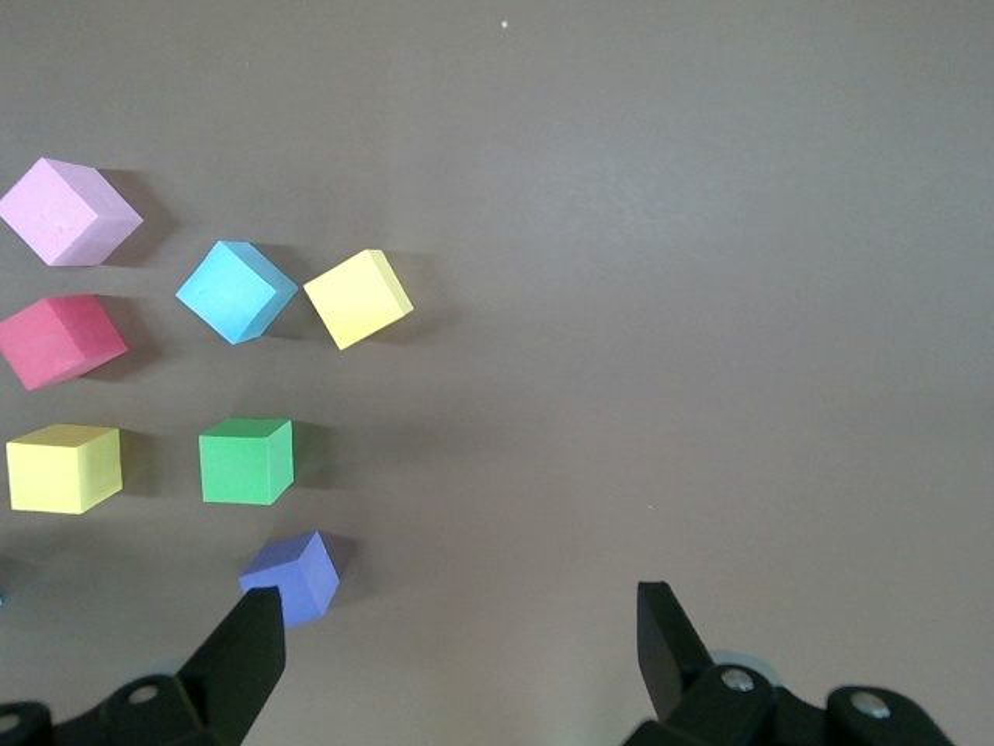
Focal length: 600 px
Query: Quick question: the small matte periwinkle-purple cube at (x=295, y=566) or the small matte yellow foam cube at (x=357, y=296), which is farther from the gripper's fingertips?
Result: small matte periwinkle-purple cube
Query: Is the gap between the gripper fingertips and the green cube at (x=246, y=454) larger than 30 centimeters, measured in a straight line? Return a boolean.
Result: true
